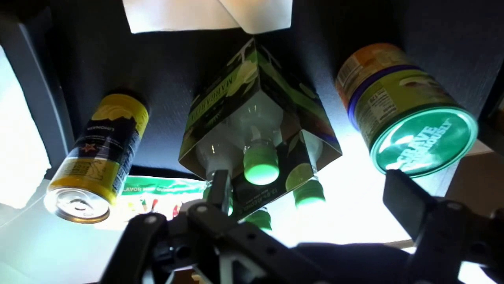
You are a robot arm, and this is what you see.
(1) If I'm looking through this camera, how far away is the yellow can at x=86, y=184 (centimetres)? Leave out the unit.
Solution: 24.5
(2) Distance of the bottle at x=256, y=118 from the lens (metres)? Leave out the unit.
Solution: 0.244
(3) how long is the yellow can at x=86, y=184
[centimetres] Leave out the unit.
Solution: 14.5
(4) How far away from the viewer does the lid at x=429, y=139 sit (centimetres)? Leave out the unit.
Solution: 24.7
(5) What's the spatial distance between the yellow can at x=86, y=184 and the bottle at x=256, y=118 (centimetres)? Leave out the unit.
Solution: 15.4
